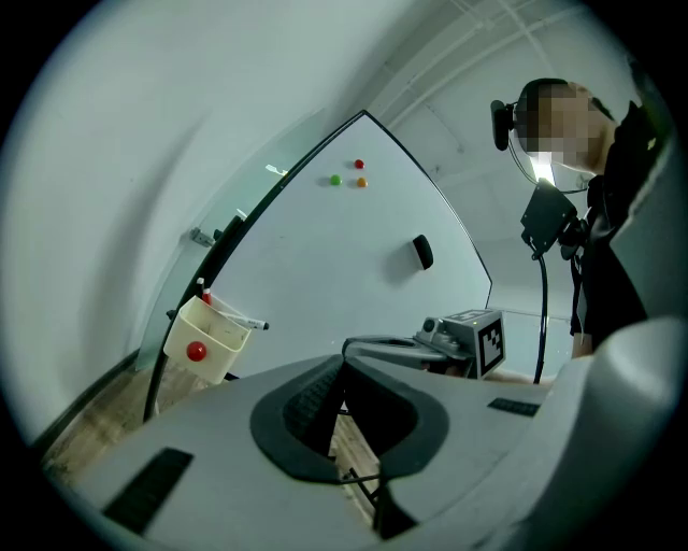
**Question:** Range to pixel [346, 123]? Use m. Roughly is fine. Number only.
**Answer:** 0.40

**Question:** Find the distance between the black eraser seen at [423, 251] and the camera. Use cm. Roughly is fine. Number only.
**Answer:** 48

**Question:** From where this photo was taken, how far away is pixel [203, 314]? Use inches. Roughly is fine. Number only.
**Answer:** 9

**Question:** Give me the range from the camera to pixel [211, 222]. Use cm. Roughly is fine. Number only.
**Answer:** 81

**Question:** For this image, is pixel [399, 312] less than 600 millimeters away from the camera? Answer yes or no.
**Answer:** Yes

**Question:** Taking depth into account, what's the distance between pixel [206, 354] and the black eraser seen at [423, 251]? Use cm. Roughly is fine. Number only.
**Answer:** 58

